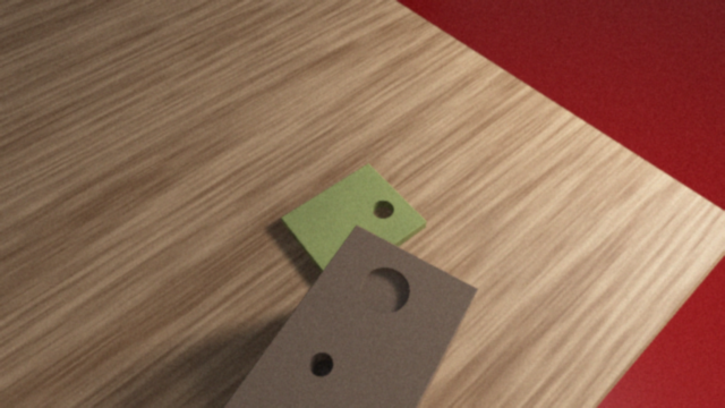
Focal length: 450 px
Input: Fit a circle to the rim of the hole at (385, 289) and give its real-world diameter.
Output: approximately 2 cm
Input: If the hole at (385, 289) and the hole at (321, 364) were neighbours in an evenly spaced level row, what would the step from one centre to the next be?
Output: approximately 4 cm
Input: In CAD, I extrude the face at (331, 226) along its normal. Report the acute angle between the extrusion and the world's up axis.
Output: approximately 0 degrees
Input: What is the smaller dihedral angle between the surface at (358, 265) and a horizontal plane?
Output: approximately 0 degrees
